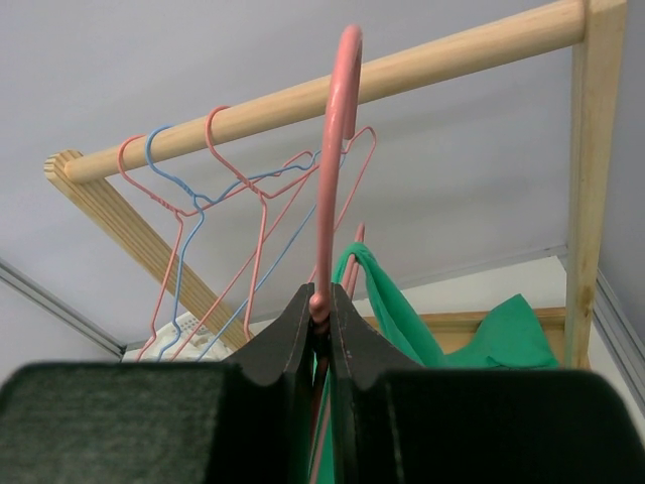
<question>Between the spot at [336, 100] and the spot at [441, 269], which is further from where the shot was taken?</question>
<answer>The spot at [441, 269]</answer>
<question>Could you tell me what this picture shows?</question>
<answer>A black gripper holds a pink hanger with green cloth on it in front of a wooden rack where pink and blue hangers hang.</answer>
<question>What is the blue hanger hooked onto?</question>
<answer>The blue hanger is hooked onto the wooden rail.</answer>
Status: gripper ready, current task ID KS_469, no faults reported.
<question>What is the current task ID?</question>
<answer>The current task ID is KS_469.</answer>
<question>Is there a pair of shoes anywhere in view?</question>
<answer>No, there are no shoes in view.</answer>
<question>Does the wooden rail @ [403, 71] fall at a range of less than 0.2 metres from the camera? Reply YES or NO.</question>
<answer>NO</answer>
